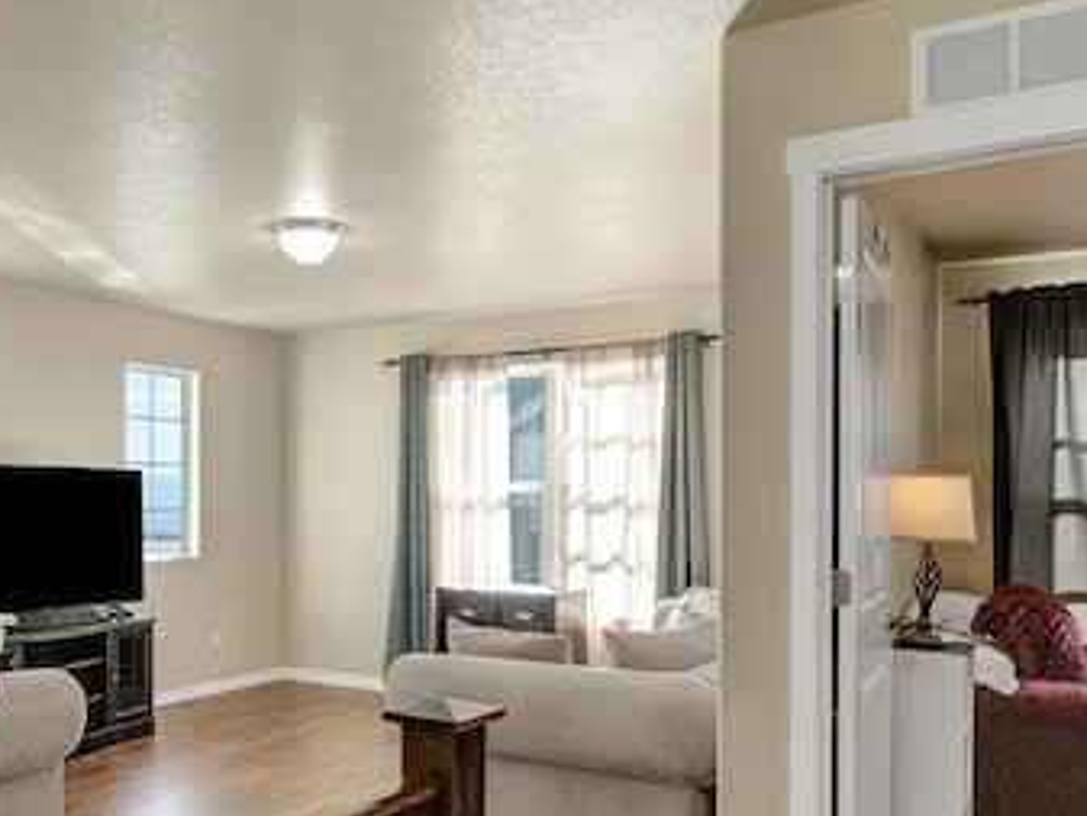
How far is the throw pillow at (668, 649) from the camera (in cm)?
368.8
